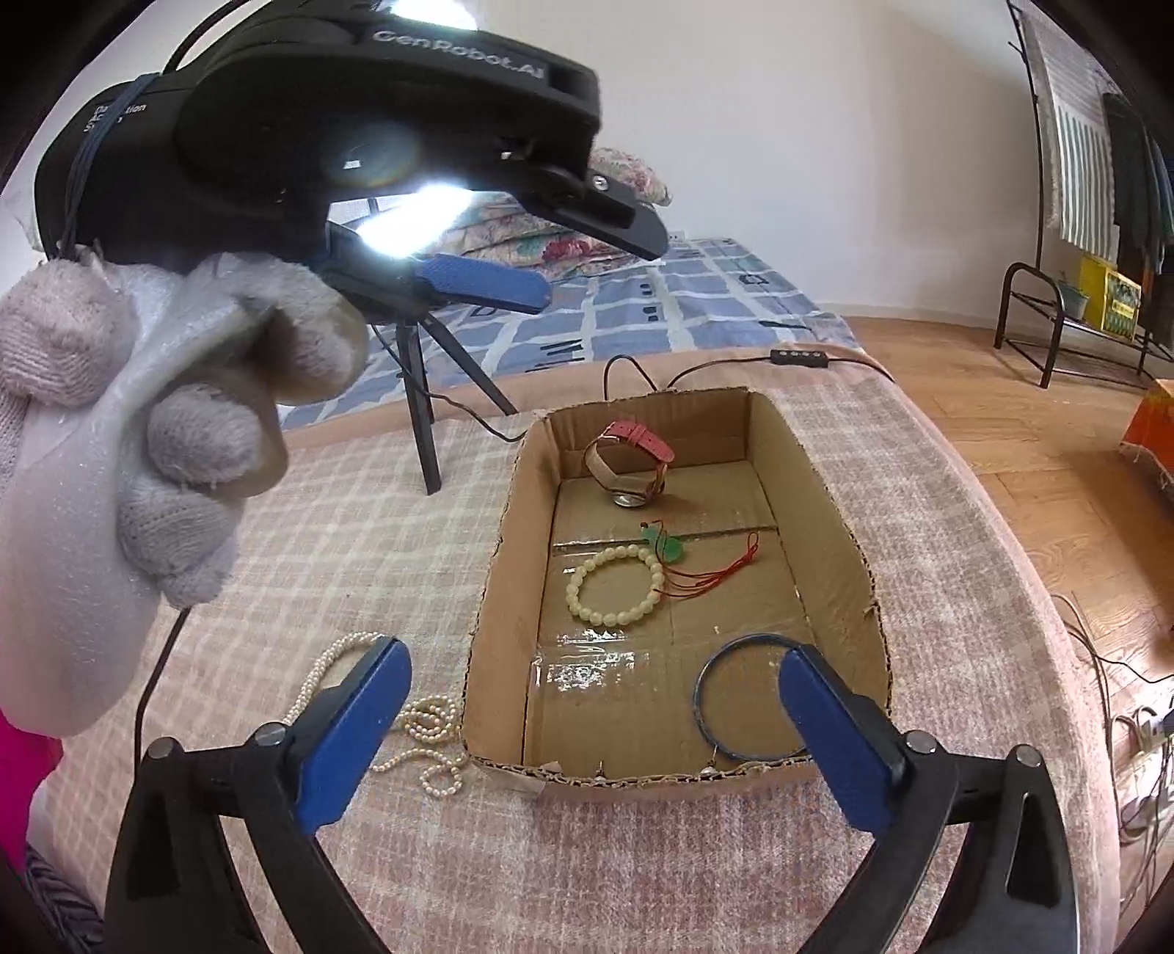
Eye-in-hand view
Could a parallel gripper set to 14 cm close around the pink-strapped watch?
Yes.

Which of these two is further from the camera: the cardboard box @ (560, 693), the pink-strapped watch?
The pink-strapped watch.

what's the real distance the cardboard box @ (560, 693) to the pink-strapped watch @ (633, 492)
15.0 cm.

